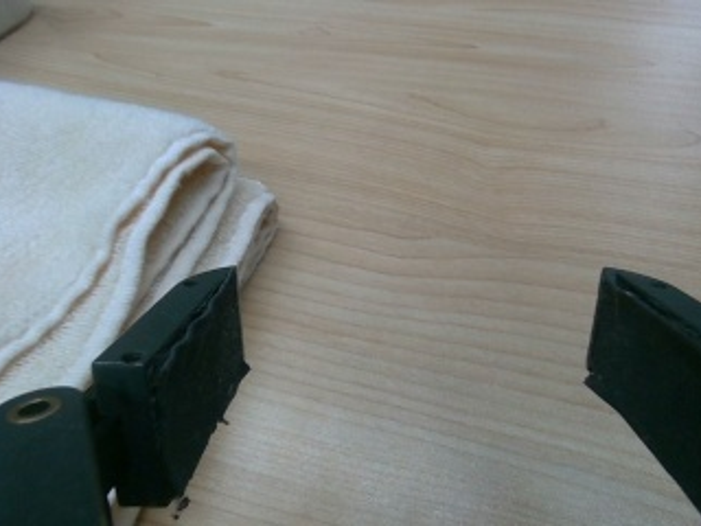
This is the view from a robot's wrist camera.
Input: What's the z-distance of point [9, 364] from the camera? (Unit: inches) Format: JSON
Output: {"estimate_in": 4.9}
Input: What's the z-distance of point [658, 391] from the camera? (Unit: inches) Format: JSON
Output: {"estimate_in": 3.0}
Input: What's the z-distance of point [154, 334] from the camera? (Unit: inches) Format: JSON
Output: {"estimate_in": 2.9}
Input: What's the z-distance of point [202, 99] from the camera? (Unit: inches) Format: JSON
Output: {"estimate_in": 10.4}
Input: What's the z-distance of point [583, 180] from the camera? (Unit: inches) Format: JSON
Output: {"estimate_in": 7.9}
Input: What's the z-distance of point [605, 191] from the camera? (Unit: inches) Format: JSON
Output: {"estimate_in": 7.7}
